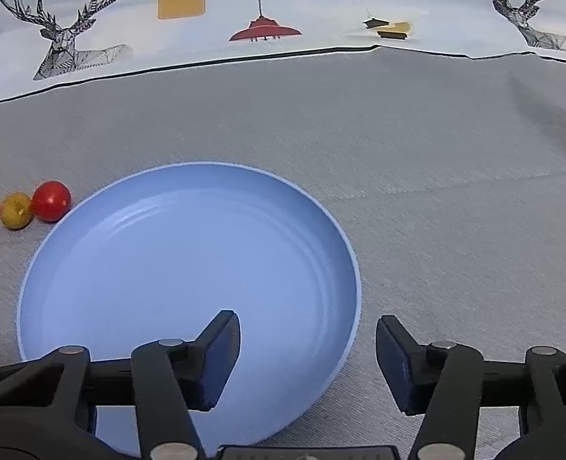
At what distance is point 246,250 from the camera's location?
0.287 m

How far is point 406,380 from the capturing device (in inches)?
3.78

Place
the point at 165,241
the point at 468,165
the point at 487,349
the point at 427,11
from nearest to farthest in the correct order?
1. the point at 487,349
2. the point at 165,241
3. the point at 468,165
4. the point at 427,11

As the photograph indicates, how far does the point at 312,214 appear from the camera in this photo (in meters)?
0.284

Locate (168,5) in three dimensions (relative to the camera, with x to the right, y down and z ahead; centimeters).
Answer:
(-14.9, -28.2, 51.4)

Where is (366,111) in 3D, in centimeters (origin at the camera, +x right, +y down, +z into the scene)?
(7.4, -10.5, 38.9)

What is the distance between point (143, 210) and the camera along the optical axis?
0.999ft

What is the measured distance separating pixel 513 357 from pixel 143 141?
12.76 inches

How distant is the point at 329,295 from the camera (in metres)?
0.260

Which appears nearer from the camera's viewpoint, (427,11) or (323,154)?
(323,154)

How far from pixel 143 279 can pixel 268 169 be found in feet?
0.424

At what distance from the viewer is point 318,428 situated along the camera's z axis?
0.714 feet

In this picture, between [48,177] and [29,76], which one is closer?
[48,177]

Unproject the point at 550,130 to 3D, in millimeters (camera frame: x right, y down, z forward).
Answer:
(249, -92, 365)

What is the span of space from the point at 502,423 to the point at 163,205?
0.254m

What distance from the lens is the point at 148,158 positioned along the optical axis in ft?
1.172

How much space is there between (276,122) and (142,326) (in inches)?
8.26

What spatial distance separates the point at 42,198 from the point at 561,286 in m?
0.377

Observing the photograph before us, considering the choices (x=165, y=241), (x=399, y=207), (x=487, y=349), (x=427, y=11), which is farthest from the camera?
(x=427, y=11)

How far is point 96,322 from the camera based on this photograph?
253 mm

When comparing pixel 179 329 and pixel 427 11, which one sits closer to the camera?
pixel 179 329

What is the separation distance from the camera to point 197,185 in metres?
0.311

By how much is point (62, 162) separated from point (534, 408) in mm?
384
